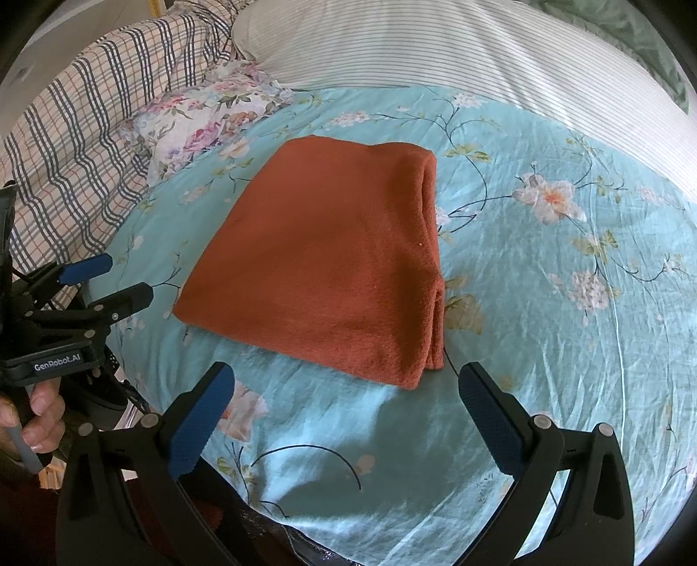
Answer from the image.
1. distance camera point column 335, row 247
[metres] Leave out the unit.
0.219
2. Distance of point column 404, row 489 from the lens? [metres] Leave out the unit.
0.128
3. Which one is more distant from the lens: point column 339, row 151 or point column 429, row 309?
point column 339, row 151
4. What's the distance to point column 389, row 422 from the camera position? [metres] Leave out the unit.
0.167
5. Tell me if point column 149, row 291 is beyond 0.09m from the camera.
yes
